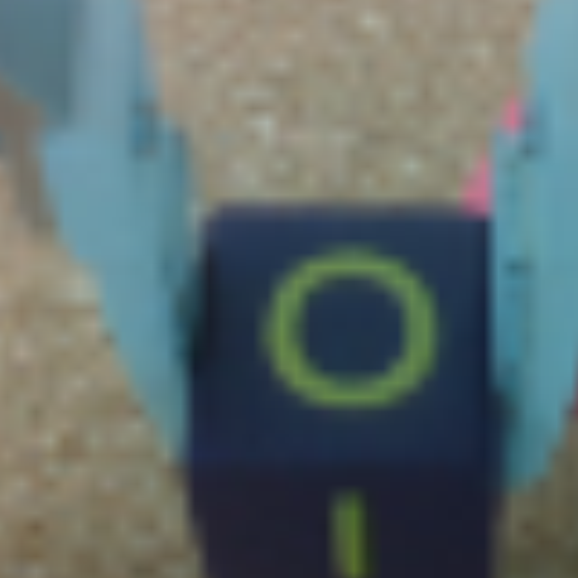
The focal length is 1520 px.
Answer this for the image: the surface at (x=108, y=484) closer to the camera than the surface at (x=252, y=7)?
Yes
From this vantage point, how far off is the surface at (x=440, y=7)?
12.2 inches
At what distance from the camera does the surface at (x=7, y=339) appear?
10.5 inches
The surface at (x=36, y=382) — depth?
10.2 inches
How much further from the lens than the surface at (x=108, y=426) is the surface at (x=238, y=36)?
2.3 inches
